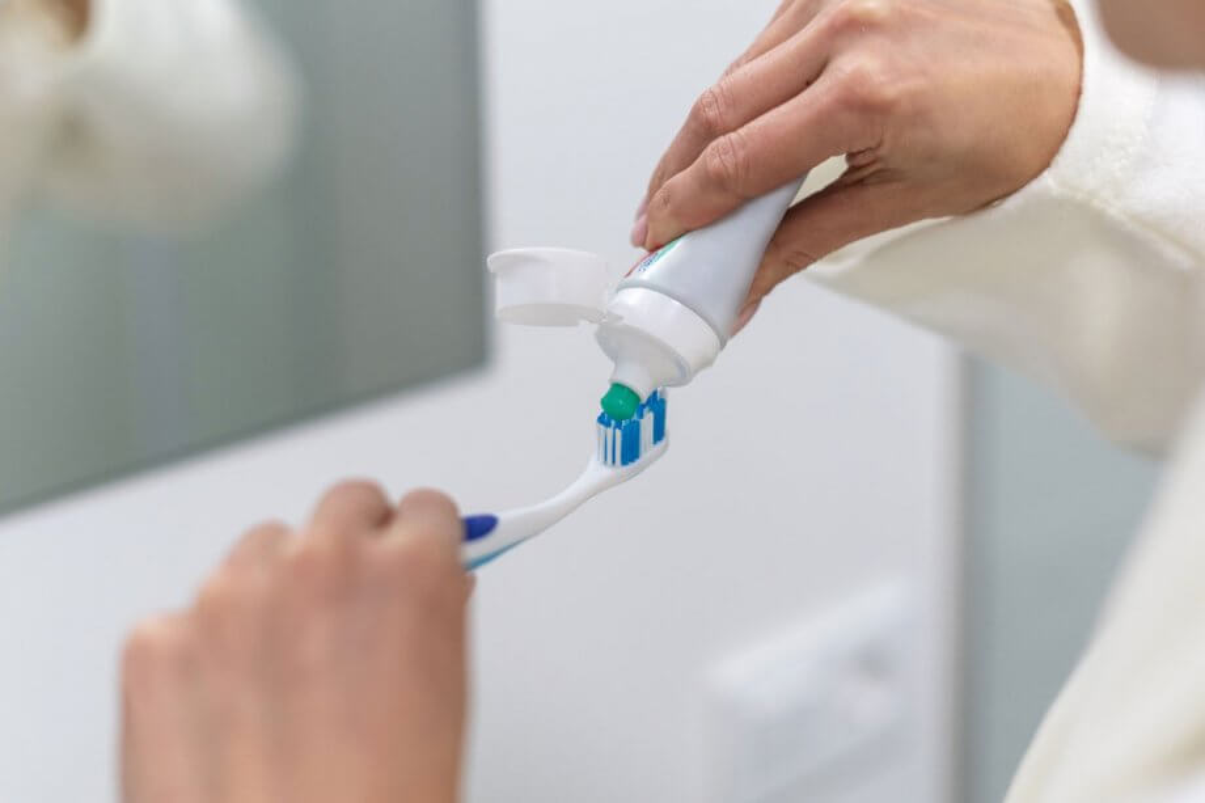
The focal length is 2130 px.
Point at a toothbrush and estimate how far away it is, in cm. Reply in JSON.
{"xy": [592, 482], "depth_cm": 63.5}
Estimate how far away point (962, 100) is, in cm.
64.0
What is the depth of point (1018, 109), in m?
0.66
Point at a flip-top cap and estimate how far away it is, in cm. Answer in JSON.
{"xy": [549, 286], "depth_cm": 62.7}
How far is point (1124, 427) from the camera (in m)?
0.76
